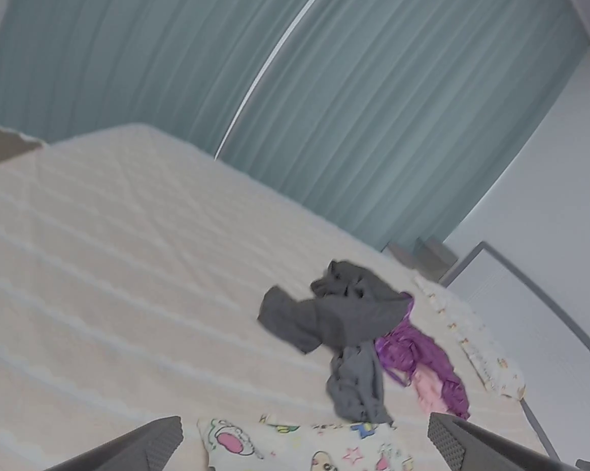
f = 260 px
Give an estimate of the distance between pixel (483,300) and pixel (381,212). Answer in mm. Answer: Approximately 853 mm.
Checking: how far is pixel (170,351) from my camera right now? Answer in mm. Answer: Approximately 293 mm.
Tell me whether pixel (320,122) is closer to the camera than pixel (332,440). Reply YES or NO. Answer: NO.
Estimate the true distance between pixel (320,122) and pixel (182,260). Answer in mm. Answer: Approximately 1212 mm.
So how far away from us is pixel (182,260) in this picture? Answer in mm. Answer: Approximately 462 mm.
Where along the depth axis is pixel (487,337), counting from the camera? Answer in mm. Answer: Approximately 1014 mm.
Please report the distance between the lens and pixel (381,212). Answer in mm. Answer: Approximately 1730 mm.
